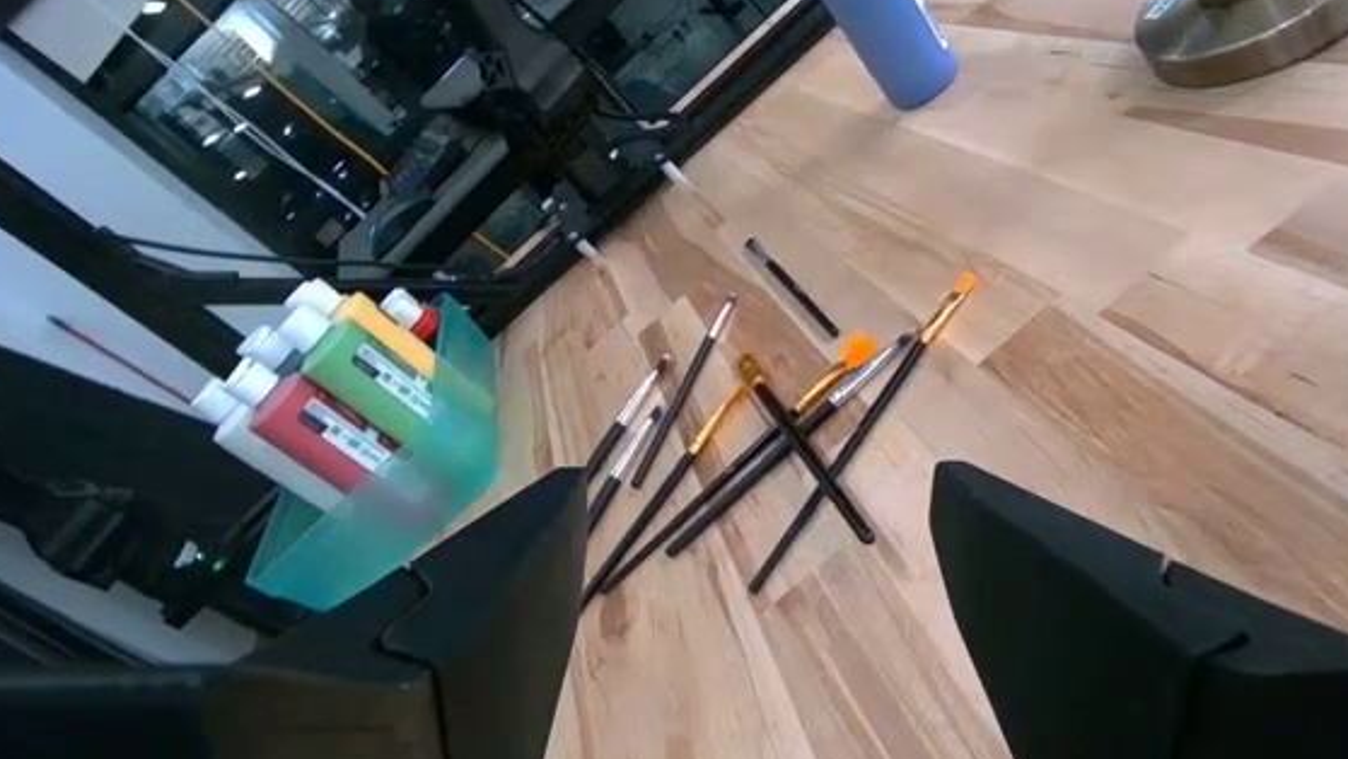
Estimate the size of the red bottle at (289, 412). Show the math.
Physical span ≈ 11.5 cm
Edges: (231, 372), (375, 470)
Apparent span = √((375 − 231)² + (470 − 372)²) = 174 px
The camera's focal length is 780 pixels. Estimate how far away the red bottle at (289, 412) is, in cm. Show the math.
Depth = focal length × physical span / apparent span = 780 × 11.5 / 174 = 51.6 cm
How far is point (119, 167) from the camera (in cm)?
327.2
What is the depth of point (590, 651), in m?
0.361
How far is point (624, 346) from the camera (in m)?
0.555
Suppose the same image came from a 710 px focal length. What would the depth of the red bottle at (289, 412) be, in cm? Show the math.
Depth = focal length × physical span / apparent span = 710 × 11.5 / 174 = 46.9 cm
